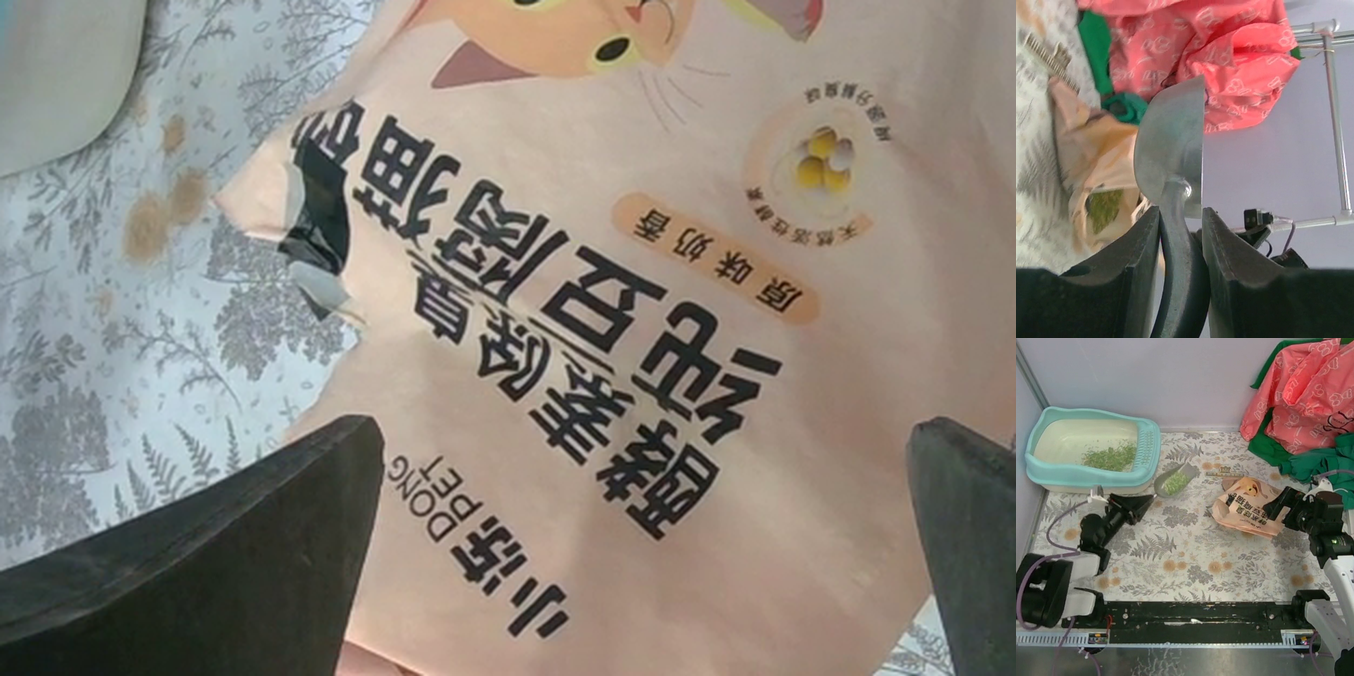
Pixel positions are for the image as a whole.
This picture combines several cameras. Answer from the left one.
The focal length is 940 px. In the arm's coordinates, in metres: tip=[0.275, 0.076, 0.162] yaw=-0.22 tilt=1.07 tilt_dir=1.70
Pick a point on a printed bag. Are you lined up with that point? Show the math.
Printed bag: at (762, 223)
Going straight down, the gripper lands at: (772, 428)
Gap right in the image ≈ -0.009 m
Gap up in the image ≈ 0.046 m
Image right, in the arm's axes = (cos(yaw), sin(yaw)) = (cos(-0.22), sin(-0.22)) = (0.976, -0.218)
Image up, in the arm's axes = (-sin(yaw), cos(yaw)) = (0.218, 0.976)
Move = gap right × image right + gap up × image up = -0.009 × (0.976, -0.218) + 0.046 × (0.218, 0.976) = (0.001, 0.047) m
Target = tip + move = (0.275, 0.076) + (0.001, 0.047) = (0.276, 0.123) m
Length of the move = √(0.001² + 0.047²) = 0.047 m
Lined up (within 0.02 m)? 0.047 ≥ 0.02, so no
